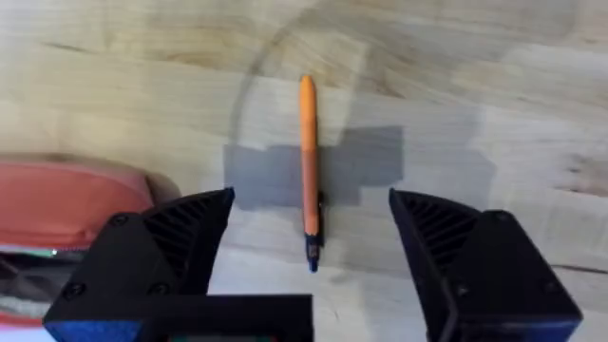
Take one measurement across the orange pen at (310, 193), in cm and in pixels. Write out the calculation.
Actual size ≈ 14.7 cm
Opposite edges: (306, 75), (314, 271)
Size in pixels = √((314 - 306)² + (271 - 75)²) = 196 px
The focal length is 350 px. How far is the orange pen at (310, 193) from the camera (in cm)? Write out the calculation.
Distance = focal length · actual size / size in pixels = 350 · 14.7 / 196 = 26.2 cm
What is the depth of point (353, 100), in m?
0.237
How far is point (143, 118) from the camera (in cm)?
25.2
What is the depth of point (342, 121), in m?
0.241
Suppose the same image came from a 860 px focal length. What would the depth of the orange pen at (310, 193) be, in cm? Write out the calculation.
Distance = focal length · actual size / size in pixels = 860 · 14.7 / 196 = 64.5 cm
